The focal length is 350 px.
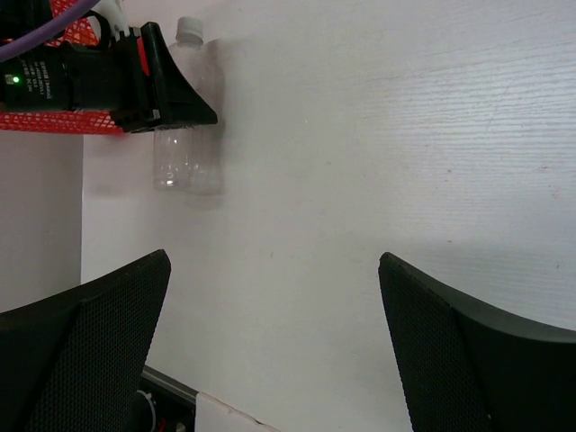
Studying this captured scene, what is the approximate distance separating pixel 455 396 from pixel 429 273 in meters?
0.239

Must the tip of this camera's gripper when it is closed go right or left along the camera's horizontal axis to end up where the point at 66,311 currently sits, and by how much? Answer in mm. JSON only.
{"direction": "left", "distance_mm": 48}

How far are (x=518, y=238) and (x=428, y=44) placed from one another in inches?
7.07

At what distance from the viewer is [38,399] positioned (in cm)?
7.3

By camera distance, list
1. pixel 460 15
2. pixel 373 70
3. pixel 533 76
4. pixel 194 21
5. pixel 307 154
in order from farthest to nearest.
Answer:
pixel 194 21, pixel 307 154, pixel 373 70, pixel 460 15, pixel 533 76

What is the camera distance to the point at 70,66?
0.981 ft

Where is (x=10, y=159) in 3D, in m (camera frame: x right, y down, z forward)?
(-0.507, -0.112, 0.635)

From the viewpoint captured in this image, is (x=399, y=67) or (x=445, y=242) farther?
(x=399, y=67)

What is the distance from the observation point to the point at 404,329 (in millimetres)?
117

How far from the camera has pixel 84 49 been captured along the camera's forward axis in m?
0.312

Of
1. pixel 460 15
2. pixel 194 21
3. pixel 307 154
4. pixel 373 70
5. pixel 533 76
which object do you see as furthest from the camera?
pixel 194 21

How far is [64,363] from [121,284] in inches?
1.19

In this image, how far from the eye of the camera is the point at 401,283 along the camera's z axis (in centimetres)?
12.0

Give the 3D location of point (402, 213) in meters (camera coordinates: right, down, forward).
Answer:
(0.103, -0.007, 0.318)

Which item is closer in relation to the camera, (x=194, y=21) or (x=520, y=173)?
(x=520, y=173)

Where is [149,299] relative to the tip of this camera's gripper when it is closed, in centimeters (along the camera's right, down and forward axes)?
(-4.5, 1.2, -1.9)

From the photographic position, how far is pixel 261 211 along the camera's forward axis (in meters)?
0.411

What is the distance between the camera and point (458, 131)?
0.957 ft

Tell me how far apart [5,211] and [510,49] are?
788 mm

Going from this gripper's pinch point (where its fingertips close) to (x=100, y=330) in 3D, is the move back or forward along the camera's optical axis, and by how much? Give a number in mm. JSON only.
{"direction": "back", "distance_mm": 53}

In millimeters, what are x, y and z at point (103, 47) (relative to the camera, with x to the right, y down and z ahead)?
(-178, -168, 336)

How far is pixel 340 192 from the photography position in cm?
35.3

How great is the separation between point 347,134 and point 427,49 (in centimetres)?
10.0

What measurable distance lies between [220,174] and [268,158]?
0.254 feet

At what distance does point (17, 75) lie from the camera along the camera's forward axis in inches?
10.75

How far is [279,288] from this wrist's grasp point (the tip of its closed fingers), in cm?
25.5

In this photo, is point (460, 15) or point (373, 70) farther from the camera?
point (373, 70)
